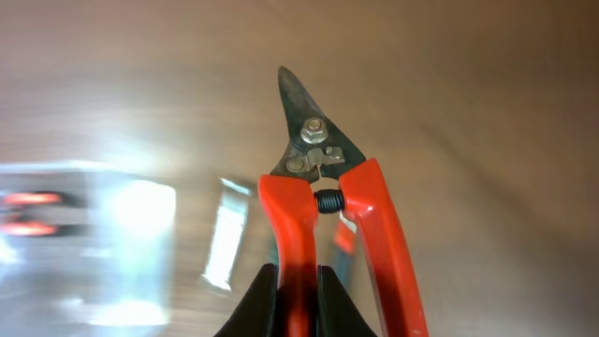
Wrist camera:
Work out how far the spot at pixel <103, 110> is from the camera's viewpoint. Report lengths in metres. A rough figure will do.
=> about 0.38 m
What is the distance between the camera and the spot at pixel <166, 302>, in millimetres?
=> about 339 mm
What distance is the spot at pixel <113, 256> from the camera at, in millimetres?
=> about 353 mm
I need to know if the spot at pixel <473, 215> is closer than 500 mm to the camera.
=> yes
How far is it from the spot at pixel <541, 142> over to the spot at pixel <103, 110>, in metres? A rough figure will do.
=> about 0.50 m
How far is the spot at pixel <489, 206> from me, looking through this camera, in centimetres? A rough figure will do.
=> about 31 cm
